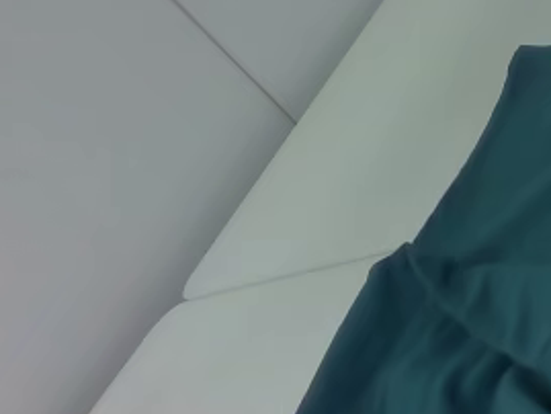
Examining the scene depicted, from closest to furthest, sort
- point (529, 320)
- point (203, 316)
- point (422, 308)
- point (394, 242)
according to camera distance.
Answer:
point (529, 320) → point (422, 308) → point (394, 242) → point (203, 316)

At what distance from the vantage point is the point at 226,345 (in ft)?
2.762

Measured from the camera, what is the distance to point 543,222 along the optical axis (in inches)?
24.52

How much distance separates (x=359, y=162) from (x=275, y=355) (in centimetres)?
19.0

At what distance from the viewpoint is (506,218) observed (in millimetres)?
652

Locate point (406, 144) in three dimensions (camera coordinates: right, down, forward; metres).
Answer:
(0.090, -0.043, 0.849)

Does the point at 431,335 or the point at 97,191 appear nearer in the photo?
the point at 431,335

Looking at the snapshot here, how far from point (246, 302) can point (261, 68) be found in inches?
11.66

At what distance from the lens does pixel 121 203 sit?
3.342 feet

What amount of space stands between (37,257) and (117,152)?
4.24 inches

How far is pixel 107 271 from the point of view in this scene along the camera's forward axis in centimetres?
100.6

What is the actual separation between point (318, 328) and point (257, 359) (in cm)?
5.7

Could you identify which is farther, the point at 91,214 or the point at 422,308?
the point at 91,214

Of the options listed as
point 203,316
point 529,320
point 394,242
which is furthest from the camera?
point 203,316

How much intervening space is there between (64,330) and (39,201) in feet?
0.334

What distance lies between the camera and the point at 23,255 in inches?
38.36

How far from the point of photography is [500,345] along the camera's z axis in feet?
1.877

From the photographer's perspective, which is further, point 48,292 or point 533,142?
point 48,292

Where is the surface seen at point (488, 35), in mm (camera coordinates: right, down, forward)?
(155, -124, 888)

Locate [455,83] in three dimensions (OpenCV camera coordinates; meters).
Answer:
(0.127, -0.087, 0.866)

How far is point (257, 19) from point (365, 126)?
0.670ft

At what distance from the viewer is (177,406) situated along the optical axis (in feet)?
2.714

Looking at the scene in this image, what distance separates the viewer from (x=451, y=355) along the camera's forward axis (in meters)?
0.598
